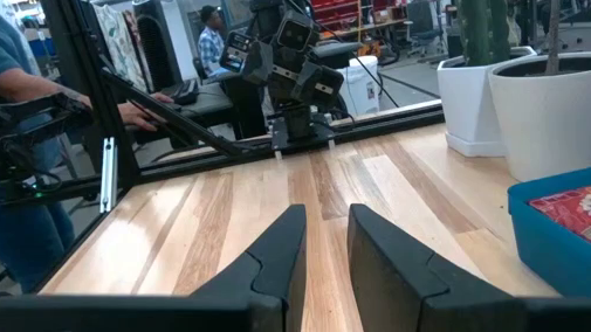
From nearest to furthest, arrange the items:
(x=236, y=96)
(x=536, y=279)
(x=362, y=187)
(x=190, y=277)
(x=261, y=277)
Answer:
(x=261, y=277)
(x=536, y=279)
(x=190, y=277)
(x=362, y=187)
(x=236, y=96)

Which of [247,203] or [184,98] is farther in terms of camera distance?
[184,98]

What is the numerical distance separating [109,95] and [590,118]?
0.701m

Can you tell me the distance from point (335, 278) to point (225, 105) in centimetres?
83.9

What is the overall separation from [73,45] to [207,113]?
516 millimetres

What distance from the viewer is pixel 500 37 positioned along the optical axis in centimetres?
50.8

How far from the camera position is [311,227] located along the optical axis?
0.472 metres

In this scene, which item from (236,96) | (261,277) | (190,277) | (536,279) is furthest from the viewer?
(236,96)

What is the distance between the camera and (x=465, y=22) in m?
0.513

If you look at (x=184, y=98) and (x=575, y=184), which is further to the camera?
(x=184, y=98)

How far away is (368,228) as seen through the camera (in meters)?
0.087

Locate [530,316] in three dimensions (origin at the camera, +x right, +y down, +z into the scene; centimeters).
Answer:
(2.2, 1.4, 3.6)

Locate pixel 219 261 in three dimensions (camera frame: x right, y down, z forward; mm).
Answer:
(-89, 111, 445)

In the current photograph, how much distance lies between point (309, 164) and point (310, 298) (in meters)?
0.352

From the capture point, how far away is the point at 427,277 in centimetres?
6.5

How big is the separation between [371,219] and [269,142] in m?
0.686

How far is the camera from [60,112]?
0.762 meters

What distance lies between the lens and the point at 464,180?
1.663ft

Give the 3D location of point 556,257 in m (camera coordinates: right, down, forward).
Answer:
(0.198, 0.070, 0.292)

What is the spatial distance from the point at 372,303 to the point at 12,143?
2.852 ft

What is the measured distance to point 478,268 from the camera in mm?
341

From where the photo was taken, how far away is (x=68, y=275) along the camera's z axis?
0.486 m

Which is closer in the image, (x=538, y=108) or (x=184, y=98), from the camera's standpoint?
(x=538, y=108)
